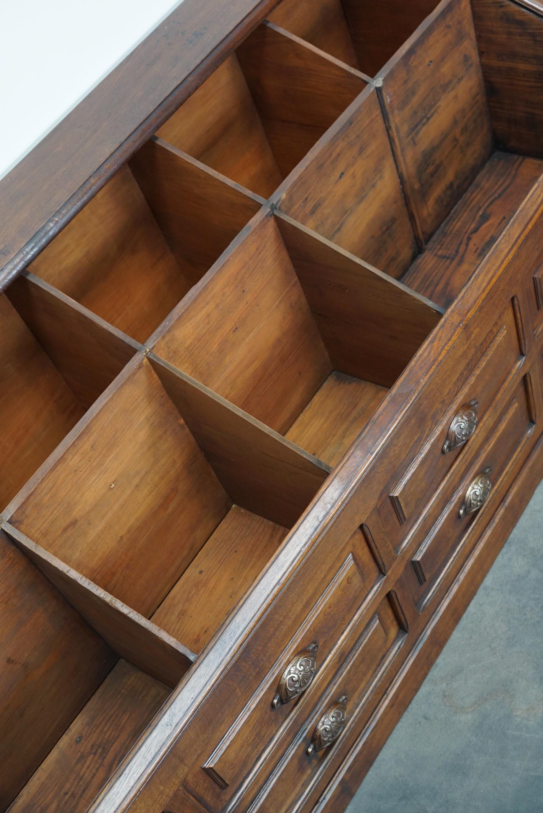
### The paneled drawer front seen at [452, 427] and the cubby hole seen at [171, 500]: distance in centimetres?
35 cm

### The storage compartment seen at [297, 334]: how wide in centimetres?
29 cm

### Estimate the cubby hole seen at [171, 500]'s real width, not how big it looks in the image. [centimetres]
30 cm

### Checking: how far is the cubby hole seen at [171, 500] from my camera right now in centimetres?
146 cm

